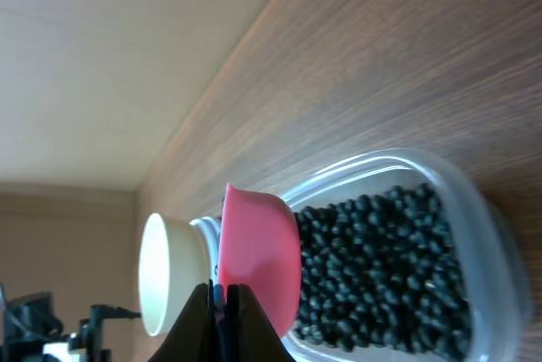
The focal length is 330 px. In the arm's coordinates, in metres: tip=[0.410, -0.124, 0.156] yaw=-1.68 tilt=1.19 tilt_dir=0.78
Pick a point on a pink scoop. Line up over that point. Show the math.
Pink scoop: pixel (260, 259)
Where the gripper would land: (471, 278)
Offset right in the image ≈ -0.014 m
Offset up in the image ≈ 0.011 m
Image right, in the arm's axes = (cos(yaw), sin(yaw)) = (cos(-1.68), sin(-1.68)) = (-0.109, -0.994)
Image up, in the arm's axes = (-sin(yaw), cos(yaw)) = (0.994, -0.109)
Move = offset right * image right + offset up * image up = -0.014 * (-0.109, -0.994) + 0.011 * (0.994, -0.109) = (0.012, 0.013) m
Goal = tip + move = (0.410, -0.124) + (0.012, 0.013) = (0.422, -0.111) m
Length of the move = sqrt(0.012^2 + 0.013^2) = 0.018 m
Lined up already (within 0.02 m)? 0.018 < 0.02, so yes
